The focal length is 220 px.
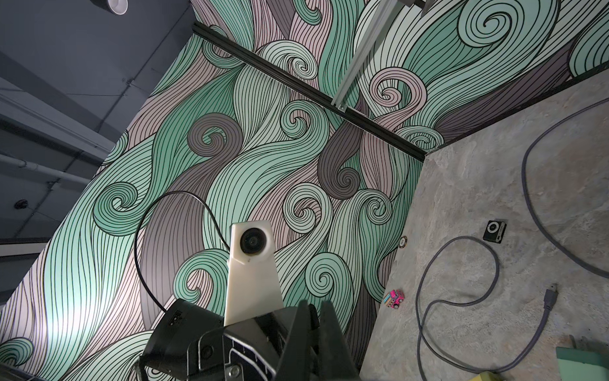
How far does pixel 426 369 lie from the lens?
449 mm

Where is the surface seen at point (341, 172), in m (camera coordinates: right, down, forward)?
(0.137, -0.063, 0.791)

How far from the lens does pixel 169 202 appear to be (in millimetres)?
680

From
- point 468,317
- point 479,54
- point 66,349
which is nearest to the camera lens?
point 468,317

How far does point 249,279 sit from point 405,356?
1.713 ft

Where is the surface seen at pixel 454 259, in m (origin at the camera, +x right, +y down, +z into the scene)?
(0.343, 0.145, 0.492)

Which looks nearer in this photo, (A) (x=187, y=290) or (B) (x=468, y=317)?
(B) (x=468, y=317)

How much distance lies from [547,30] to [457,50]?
142mm

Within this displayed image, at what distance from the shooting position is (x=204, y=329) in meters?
0.22

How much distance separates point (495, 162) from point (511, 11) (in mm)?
277

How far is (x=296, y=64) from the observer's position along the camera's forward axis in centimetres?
72.3

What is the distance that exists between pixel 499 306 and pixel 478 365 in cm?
9.8

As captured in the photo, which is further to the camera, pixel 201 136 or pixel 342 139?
pixel 342 139

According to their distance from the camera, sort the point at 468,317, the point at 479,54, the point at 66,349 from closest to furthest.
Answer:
the point at 468,317 < the point at 479,54 < the point at 66,349

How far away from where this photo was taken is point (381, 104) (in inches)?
27.91

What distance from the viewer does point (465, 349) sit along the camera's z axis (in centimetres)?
39.1

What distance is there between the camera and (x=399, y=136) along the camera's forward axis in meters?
0.80

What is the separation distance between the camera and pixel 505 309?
356 mm

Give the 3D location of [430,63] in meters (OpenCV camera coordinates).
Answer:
(0.311, -0.292, 0.527)

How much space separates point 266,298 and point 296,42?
0.67 m

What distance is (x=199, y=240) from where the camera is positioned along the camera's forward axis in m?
0.68

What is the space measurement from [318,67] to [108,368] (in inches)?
38.00
